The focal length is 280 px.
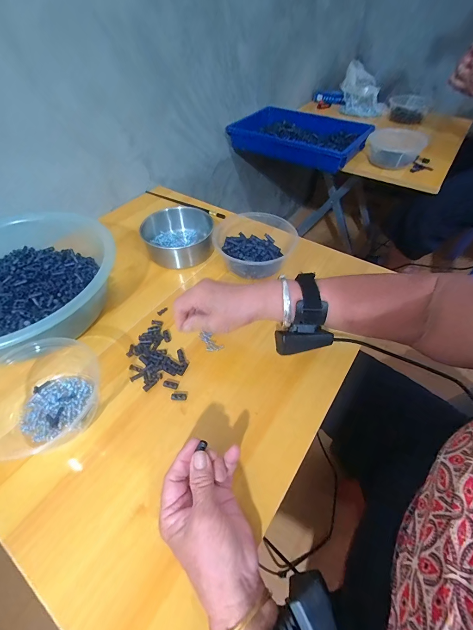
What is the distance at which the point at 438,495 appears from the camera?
0.213 meters

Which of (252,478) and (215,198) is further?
(215,198)

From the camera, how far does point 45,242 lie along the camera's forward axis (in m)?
0.493

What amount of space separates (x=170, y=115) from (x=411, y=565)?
2.609 ft

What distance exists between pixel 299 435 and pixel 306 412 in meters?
0.030

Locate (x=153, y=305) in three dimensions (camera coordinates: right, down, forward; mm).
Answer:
(-132, -16, 450)

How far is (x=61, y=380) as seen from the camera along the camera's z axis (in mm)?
360

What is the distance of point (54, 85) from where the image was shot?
0.453 meters

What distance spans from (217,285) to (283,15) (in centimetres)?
82.1

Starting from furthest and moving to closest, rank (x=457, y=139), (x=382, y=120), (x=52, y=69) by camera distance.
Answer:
(x=382, y=120) → (x=457, y=139) → (x=52, y=69)

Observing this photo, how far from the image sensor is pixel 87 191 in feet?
1.870

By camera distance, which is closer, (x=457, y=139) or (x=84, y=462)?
(x=84, y=462)

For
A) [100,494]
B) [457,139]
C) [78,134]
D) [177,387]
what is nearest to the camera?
[100,494]

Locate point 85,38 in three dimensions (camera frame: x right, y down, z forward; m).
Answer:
(-0.237, -0.435, 0.446)

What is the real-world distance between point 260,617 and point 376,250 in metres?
1.270

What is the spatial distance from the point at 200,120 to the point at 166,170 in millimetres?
148

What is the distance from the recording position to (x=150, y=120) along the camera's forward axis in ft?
1.954

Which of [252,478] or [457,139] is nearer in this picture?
[252,478]

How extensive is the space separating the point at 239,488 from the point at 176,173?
69.9cm

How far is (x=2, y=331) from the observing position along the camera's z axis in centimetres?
37.5

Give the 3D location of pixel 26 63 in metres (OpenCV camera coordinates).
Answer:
(-0.310, -0.371, 0.419)

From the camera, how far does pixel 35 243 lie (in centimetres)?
49.4

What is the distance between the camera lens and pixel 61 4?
403 mm
